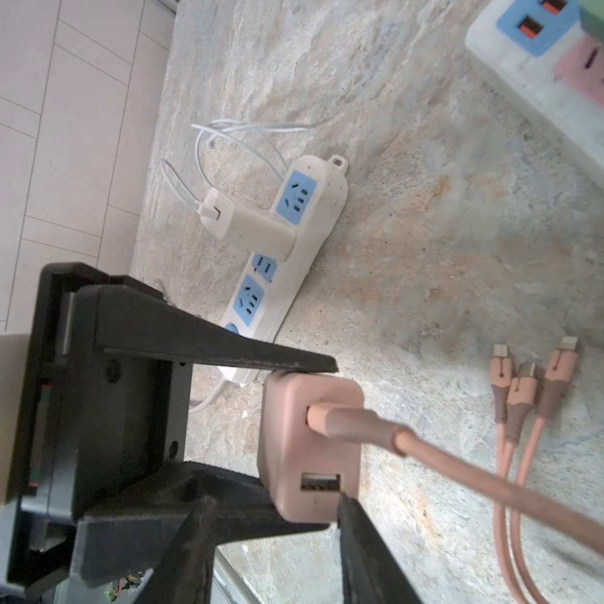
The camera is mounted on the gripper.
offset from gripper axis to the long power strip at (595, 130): 13.2cm to the right, then 9.2cm up.
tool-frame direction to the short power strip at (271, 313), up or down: Down.
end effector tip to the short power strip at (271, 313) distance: 20.4cm.
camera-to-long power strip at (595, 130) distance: 13.8cm.
